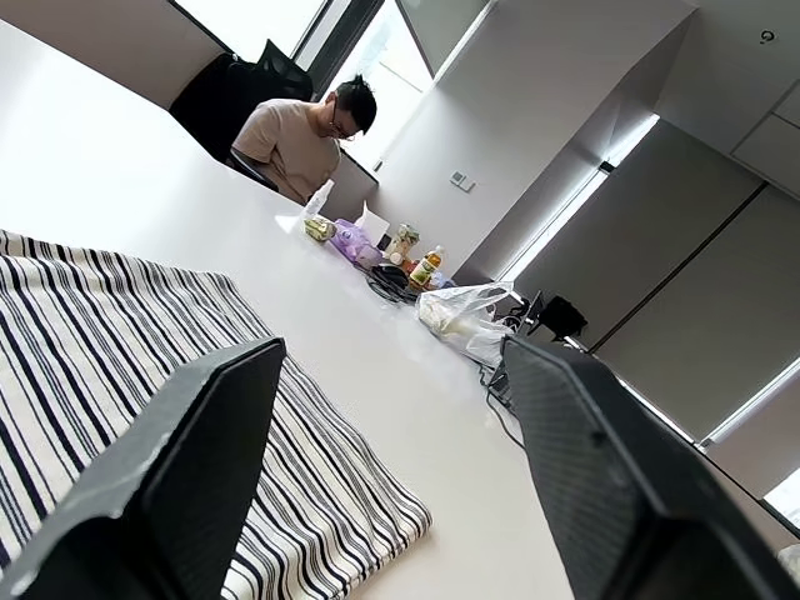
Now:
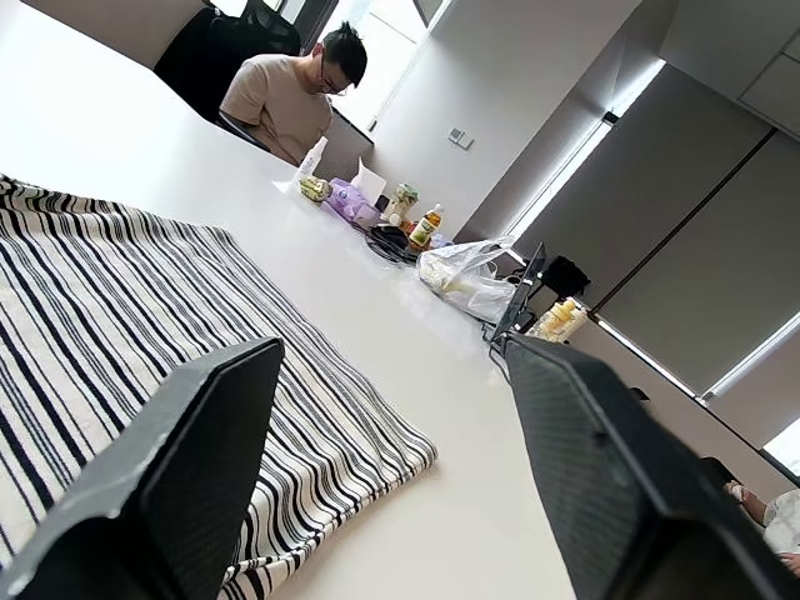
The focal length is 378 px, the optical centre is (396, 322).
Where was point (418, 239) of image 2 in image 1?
[418, 278]
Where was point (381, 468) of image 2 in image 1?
[373, 540]
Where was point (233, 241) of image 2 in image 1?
[234, 289]
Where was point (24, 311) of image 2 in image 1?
[13, 377]
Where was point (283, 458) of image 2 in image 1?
[269, 534]
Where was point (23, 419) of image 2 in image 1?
[2, 498]
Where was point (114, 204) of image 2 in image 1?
[116, 254]
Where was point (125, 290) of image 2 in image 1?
[120, 347]
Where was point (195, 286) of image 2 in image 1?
[192, 339]
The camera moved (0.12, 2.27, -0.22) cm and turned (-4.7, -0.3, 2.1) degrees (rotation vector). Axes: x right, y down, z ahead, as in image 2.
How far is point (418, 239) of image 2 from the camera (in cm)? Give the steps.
Same point in image 1: (418, 278)
Lens distortion: small
Without the rotation = (418, 278) rotated by (4.7, 0.3, -2.1) degrees = (418, 245)
Shift in y = 245 - 239 = 6 px, too small to triangulate
Depth by eye ≈ 119.0 cm
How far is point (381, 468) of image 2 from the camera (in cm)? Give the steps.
Same point in image 1: (373, 540)
Lens distortion: small
Without the rotation = (373, 540) rotated by (4.7, 0.3, -2.1) degrees = (383, 501)
Shift in y = 501 - 468 = 33 px
Pixels from centre = 501 - 322 = 179 px
Depth = (focal length * move down - pixels from centre * move ahead) / shift = (378 * 2.27 - 179 * (-0.22)) / 33 = (858.06 - (-39.38)) / 33 = 897.44 / 33 = 27.2 cm
